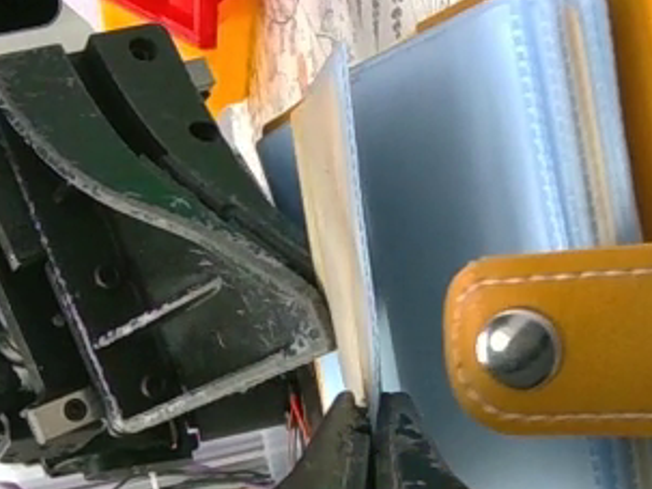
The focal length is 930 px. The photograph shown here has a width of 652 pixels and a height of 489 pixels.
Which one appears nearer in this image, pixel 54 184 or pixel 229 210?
pixel 229 210

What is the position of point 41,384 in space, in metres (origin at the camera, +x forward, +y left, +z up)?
(0.244, 0.073, -0.037)

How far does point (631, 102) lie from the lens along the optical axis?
122 millimetres

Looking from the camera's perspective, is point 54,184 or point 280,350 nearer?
point 280,350

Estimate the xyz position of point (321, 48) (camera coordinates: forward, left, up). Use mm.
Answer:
(360, 1, 74)

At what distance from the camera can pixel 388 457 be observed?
0.112m

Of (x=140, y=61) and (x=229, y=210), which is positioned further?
(x=140, y=61)

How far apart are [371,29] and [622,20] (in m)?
0.172

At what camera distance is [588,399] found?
0.350 feet

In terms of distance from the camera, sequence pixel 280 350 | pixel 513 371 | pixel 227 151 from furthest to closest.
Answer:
1. pixel 227 151
2. pixel 280 350
3. pixel 513 371

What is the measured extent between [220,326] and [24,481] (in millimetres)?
623

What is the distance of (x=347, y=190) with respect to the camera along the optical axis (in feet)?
0.473

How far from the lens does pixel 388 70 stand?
0.511ft

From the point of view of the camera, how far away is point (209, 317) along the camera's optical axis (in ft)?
0.702

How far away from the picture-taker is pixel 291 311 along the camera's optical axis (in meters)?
0.187

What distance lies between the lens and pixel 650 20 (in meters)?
0.118

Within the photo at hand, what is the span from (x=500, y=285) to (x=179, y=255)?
0.397 feet

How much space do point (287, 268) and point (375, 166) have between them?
0.037m

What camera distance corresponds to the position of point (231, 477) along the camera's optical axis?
0.738 metres

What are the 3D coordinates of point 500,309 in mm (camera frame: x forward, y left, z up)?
(110, -21, -8)

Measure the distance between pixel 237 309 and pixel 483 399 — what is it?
0.330ft

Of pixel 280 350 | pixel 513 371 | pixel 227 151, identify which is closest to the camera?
pixel 513 371

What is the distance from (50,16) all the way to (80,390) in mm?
110
